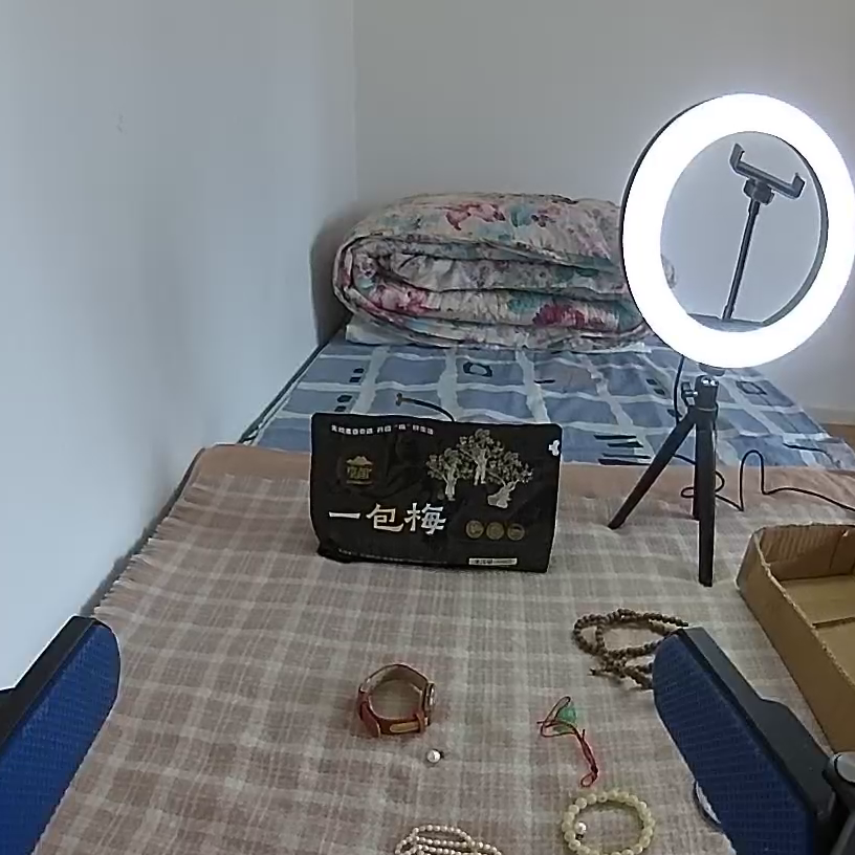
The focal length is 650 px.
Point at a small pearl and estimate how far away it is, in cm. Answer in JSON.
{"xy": [433, 758], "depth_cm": 41.2}
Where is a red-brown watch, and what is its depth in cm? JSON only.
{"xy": [395, 698], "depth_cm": 46.8}
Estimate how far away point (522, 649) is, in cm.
51.7
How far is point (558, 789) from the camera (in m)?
0.38
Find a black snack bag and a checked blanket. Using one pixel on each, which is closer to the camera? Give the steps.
Black snack bag: pixel (436, 506), depth ~ 62.0 cm
Checked blanket: pixel (272, 620), depth ~ 55.5 cm
Comparison: 55.5 < 62.0
Closer: checked blanket
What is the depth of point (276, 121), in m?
1.02
